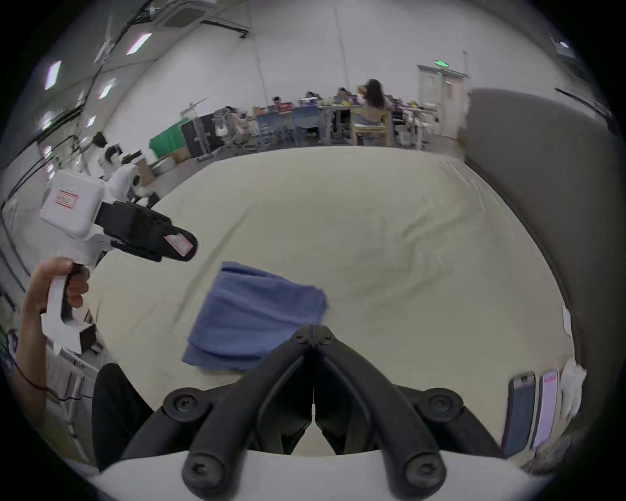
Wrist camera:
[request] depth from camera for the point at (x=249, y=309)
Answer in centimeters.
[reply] roughly 24.5 cm
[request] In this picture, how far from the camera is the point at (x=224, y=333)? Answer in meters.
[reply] roughly 0.248 m
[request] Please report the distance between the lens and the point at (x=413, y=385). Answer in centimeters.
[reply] roughly 20.4 cm
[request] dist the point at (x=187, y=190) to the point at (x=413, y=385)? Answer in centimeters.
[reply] roughly 134.3 cm
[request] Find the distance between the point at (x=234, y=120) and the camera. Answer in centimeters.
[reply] roughly 293.9 cm
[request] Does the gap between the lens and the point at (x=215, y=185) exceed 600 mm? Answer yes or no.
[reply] yes
